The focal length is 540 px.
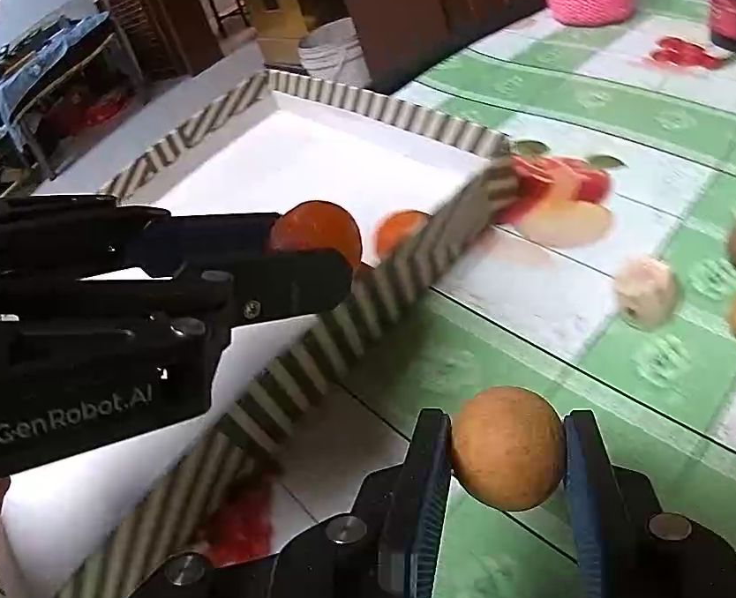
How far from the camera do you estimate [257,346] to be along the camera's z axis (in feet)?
0.808

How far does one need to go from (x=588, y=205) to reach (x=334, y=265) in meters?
0.146

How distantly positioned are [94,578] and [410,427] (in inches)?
5.37

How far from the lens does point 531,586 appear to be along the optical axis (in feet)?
0.470

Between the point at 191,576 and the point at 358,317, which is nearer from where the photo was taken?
the point at 191,576

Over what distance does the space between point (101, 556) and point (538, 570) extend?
0.150 meters

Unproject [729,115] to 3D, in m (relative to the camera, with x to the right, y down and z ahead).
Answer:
(0.207, -0.110, 0.254)

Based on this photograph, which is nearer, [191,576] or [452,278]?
[191,576]

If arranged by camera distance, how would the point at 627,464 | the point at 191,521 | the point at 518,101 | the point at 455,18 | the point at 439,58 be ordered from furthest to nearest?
the point at 455,18 → the point at 439,58 → the point at 518,101 → the point at 191,521 → the point at 627,464

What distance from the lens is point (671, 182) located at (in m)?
0.235

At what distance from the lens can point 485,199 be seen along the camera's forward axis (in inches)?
9.63

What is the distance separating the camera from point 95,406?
0.090 metres

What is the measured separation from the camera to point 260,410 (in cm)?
19.6

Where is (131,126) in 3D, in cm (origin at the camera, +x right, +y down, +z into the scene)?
(-155.3, -104.6, 311.1)

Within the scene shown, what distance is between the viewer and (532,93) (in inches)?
13.13

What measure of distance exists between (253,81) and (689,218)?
305 millimetres

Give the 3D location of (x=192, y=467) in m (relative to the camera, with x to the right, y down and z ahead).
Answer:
(-0.065, 0.059, 0.181)

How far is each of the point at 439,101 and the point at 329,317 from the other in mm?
223

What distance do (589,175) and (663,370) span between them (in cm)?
12.3

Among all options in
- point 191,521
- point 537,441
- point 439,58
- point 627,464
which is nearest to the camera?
point 537,441

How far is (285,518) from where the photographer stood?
190mm

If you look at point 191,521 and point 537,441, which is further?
point 191,521

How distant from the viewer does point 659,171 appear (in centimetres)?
24.2
